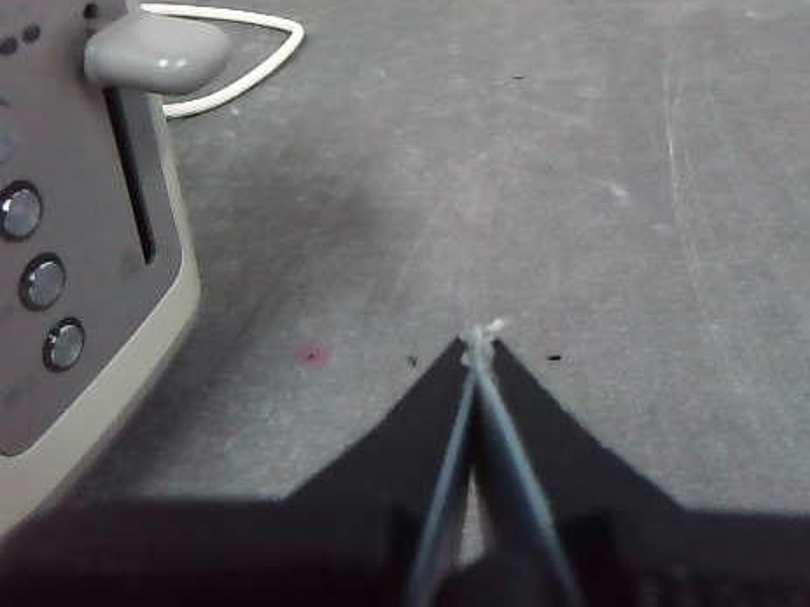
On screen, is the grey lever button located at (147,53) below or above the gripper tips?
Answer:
above
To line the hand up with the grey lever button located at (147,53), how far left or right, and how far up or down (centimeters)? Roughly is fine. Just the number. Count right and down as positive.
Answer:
[-8, -4]
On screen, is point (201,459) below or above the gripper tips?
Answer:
below
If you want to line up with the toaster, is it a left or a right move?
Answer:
left
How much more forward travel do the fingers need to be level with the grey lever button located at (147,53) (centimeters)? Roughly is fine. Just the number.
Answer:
8
